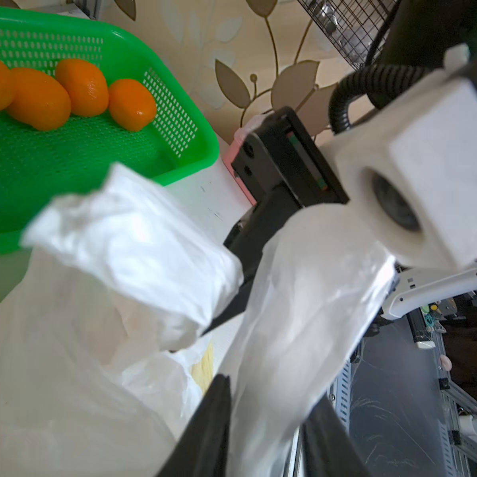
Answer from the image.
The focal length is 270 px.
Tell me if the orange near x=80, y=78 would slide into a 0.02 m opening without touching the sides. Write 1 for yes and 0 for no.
0
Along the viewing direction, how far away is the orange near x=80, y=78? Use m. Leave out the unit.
0.382
